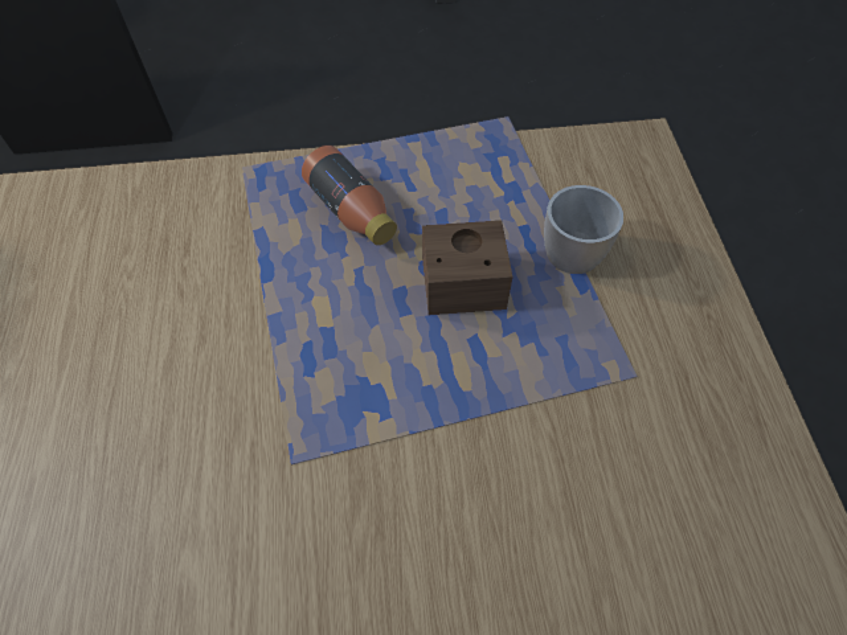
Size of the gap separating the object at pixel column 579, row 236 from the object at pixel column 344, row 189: 14.6 cm
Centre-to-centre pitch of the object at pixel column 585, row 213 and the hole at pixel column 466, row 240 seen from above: 11.6 cm
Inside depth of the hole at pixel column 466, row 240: 0.9 cm
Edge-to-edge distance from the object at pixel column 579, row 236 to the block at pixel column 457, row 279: 4.3 cm
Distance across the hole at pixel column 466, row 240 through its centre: 2.9 cm
